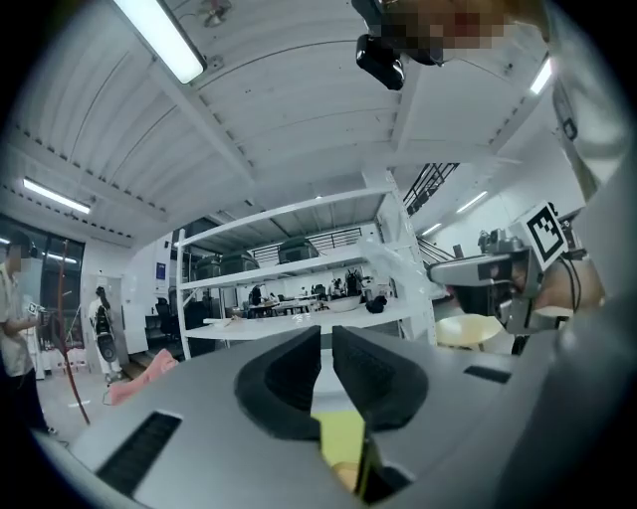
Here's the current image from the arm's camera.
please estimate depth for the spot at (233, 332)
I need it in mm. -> The camera is 925 millimetres from the spot at (233, 332).
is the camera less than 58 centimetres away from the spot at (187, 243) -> no
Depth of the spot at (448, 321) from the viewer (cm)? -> Approximately 104.8 centimetres.
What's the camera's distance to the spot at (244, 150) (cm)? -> That's 144.1 centimetres.
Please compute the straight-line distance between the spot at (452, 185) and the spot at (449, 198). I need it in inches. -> It's about 26.3 inches.
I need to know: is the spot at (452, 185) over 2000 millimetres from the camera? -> yes
